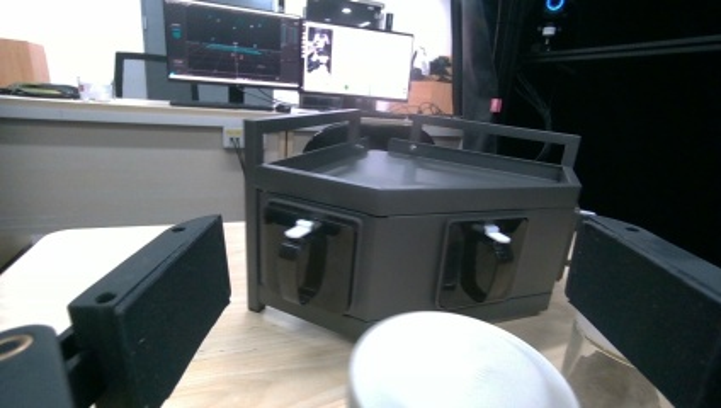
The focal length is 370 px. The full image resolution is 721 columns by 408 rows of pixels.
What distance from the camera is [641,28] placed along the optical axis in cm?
118.3

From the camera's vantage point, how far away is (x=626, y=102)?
4.179 feet

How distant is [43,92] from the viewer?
1358 millimetres

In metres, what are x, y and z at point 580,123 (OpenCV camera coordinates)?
(0.863, -0.321, 1.445)

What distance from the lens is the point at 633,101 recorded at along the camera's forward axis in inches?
49.31

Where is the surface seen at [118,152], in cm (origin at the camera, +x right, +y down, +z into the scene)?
(-92.1, -20.0, 139.5)

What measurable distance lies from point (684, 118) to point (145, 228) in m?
1.440

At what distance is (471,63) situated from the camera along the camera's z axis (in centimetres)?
157.8

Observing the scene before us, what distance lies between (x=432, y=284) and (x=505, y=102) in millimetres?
1520

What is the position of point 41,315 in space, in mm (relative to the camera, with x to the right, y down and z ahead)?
(-238, 82, 274)

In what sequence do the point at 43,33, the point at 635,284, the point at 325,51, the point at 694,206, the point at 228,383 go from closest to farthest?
1. the point at 635,284
2. the point at 228,383
3. the point at 694,206
4. the point at 325,51
5. the point at 43,33

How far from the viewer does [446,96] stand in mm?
2230

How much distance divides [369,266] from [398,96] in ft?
6.293

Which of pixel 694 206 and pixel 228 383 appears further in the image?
pixel 694 206

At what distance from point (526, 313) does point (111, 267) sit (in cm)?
38.4

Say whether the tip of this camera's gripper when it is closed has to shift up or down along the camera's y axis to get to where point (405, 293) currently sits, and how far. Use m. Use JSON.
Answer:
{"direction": "down", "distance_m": 0.053}

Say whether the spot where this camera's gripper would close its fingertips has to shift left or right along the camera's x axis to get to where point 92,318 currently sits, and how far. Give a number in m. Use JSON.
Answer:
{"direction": "left", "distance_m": 0.051}

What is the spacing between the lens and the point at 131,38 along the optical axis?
9.844 ft

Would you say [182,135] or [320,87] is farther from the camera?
[320,87]

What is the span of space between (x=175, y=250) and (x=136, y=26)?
371.8 cm

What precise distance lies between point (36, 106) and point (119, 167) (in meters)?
0.307

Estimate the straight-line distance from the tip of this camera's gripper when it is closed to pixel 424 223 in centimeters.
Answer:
13.0

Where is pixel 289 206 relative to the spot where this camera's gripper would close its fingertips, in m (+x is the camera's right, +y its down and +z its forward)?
(-0.058, -0.006, 0.138)

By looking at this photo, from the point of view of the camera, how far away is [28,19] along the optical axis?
9.184 ft

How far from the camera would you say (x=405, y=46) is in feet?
6.431

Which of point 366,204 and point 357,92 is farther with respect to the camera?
point 357,92

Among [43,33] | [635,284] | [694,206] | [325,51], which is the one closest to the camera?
[635,284]
